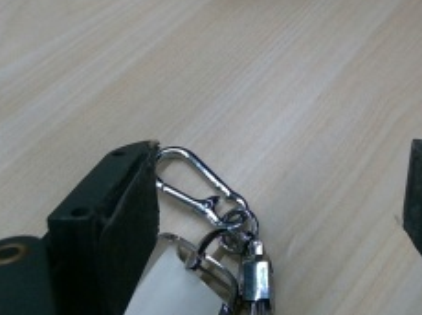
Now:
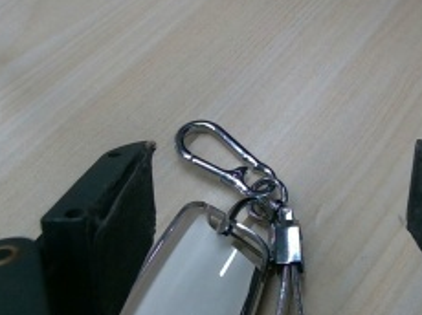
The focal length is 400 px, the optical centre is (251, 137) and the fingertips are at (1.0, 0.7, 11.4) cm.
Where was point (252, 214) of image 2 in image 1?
[223, 245]
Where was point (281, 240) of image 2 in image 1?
[249, 276]
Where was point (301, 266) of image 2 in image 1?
[270, 302]
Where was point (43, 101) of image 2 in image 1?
[13, 122]
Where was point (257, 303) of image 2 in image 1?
out of view
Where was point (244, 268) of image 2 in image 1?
[212, 304]
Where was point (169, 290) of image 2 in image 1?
out of view
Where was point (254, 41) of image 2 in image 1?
[231, 64]
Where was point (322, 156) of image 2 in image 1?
[295, 185]
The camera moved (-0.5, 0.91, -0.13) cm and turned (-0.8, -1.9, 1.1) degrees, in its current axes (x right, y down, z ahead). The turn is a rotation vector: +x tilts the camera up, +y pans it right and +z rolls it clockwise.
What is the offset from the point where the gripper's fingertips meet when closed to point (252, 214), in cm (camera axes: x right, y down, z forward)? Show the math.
In image 1: (223, 245)
Lens distortion: small
Without the rotation = (223, 245) rotated by (0.8, 1.9, -1.1) degrees = (238, 239)
Shift in y = 239 - 214 = 25 px
Pixels from centre = 239 - 137 = 102 px
Depth = (focal length * move down - pixels from centre * move ahead) / shift = (400 * 0.91 - 102 * (-0.13)) / 25 = (364 - (-13.26)) / 25 = 377.26 / 25 = 15.1 cm
Right of the camera = (x - centre x) * depth / focal length = (252 - 251) * 15.1 / 400 = 0.0 cm
Down from the camera = (y - centre y) * depth / focal length = (214 - 137) * 15.1 / 400 = 2.9 cm
Offset = (right, down, depth) - fingertips = (0.0, 2.9, 15.1) - (1.0, 0.7, 11.4) = (-1.0, 2.2, 3.7) cm
Between the fingers? no
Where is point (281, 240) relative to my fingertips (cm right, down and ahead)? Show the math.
In image 1: (249, 276)
Lens distortion: small
Without the rotation = (249, 276) rotated by (0.8, 1.9, -1.1) degrees = (265, 270)
Shift in y = 270 - 240 = 30 px
Pixels from centre = 270 - 137 = 133 px
Depth = (focal length * move down - pixels from centre * move ahead) / shift = (400 * 0.91 - 133 * (-0.13)) / 30 = (364 - (-17.29)) / 30 = 381.29 / 30 = 12.7 cm
Right of the camera = (x - centre x) * depth / focal length = (281 - 251) * 12.7 / 400 = 1.0 cm
Down from the camera = (y - centre y) * depth / focal length = (240 - 137) * 12.7 / 400 = 3.3 cm
Offset = (right, down, depth) - fingertips = (1.0, 3.3, 12.7) - (1.0, 0.7, 11.4) = (0.0, 2.6, 1.3) cm
Between the fingers? no
